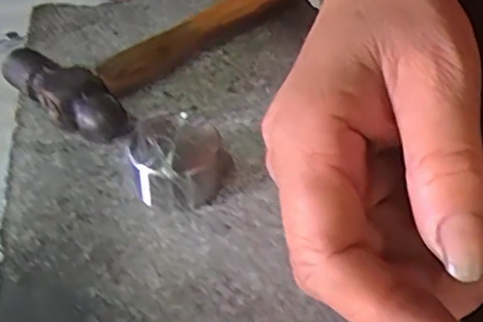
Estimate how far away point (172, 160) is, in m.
0.239
